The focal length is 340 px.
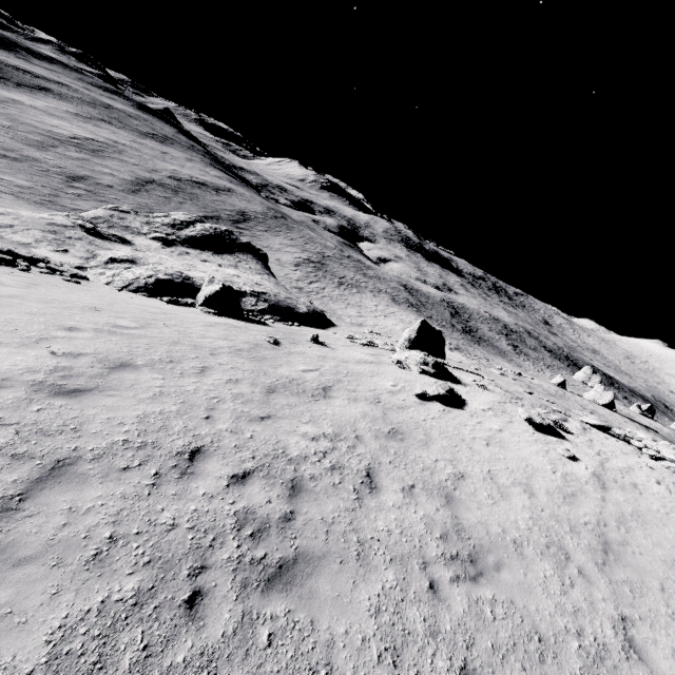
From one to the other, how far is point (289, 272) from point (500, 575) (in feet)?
175

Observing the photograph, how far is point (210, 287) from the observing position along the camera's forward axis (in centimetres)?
2092

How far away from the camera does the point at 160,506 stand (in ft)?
18.2

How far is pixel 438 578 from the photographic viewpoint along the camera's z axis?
6332 mm

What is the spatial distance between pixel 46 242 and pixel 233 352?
788 inches

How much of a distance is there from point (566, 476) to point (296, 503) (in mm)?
9376

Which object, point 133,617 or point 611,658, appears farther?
point 611,658

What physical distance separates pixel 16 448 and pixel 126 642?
370cm

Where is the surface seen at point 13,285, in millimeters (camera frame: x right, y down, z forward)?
(-12267, -1975, 12766)

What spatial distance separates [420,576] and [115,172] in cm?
7658

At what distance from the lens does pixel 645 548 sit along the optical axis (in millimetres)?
8969

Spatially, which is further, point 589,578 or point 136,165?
point 136,165

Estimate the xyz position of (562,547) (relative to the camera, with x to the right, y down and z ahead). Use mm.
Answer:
(5452, 5095, 8172)

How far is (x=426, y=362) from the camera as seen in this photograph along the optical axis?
16.7 meters

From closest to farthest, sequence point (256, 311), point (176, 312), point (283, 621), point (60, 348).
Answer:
point (283, 621)
point (60, 348)
point (176, 312)
point (256, 311)

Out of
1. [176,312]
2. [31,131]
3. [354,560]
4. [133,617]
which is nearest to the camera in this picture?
[133,617]

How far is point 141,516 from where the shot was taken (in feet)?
17.4

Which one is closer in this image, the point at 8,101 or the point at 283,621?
the point at 283,621

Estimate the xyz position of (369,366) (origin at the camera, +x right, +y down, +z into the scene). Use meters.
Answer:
(1.54, 1.39, 16.17)

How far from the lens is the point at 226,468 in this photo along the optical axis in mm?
6836

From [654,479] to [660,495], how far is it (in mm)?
923

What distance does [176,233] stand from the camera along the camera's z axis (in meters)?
37.7

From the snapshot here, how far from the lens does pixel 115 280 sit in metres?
19.8
